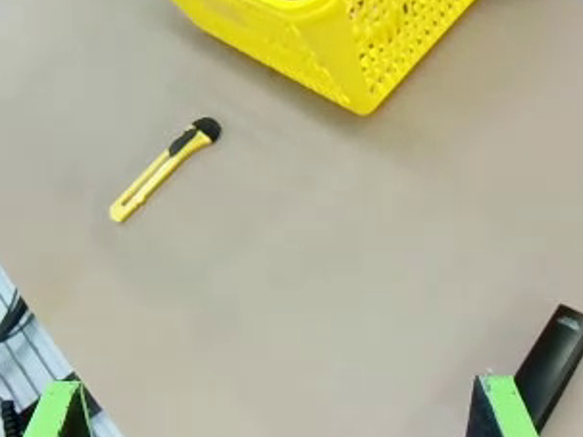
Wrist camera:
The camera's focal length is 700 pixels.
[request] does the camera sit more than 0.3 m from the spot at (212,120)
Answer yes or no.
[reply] yes
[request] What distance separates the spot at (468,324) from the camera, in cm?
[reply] 52.6 cm
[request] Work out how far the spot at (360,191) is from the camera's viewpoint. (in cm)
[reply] 61.8 cm
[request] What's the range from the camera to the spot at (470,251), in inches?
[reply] 21.8 in
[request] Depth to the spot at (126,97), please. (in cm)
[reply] 79.2 cm
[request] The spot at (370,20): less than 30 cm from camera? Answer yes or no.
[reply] no
